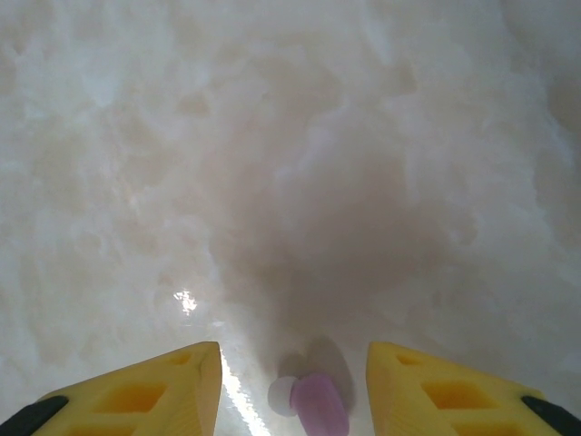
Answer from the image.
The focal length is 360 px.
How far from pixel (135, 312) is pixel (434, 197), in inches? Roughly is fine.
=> 5
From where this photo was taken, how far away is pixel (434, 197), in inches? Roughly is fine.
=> 5
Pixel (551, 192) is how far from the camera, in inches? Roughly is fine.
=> 4
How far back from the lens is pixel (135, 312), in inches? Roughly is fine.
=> 5
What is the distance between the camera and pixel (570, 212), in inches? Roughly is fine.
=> 4
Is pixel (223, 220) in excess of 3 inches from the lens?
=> Yep.
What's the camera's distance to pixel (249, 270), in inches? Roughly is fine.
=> 5
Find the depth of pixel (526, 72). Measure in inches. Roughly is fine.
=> 5
